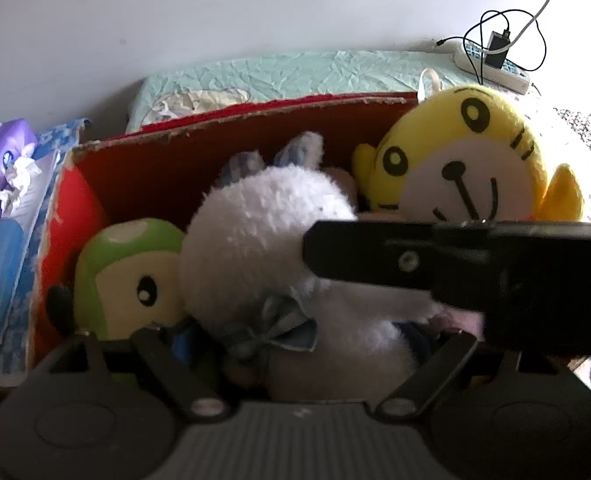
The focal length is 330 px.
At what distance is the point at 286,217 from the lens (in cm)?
10.6

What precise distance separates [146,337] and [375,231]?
0.246 feet

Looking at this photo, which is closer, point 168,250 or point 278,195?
point 278,195

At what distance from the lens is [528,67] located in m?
0.601

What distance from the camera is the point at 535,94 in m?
0.488

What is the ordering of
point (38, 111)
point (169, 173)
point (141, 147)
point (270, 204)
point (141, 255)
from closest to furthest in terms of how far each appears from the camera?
point (270, 204) → point (141, 255) → point (141, 147) → point (169, 173) → point (38, 111)

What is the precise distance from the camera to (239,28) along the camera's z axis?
44.6 cm

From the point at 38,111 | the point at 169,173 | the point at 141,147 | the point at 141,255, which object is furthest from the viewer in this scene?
the point at 38,111

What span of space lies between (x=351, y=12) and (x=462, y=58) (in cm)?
23.1

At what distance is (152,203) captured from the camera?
0.672ft

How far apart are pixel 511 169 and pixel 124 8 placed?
54.4 centimetres

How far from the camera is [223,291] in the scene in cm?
10.2

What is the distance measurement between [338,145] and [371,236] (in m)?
0.137

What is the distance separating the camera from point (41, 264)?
0.374 feet

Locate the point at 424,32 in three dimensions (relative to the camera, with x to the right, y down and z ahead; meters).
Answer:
(0.251, -0.408, 0.506)

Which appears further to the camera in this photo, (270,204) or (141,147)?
(141,147)

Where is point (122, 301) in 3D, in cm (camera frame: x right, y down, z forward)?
(-7.2, 2.6, 12.0)

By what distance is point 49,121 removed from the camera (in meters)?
0.460

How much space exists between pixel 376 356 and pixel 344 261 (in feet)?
0.123

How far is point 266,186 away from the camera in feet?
0.370

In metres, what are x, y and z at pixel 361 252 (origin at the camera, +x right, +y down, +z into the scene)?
(0.018, 0.003, 0.086)

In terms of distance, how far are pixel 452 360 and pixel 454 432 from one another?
0.094ft

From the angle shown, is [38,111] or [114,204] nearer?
[114,204]
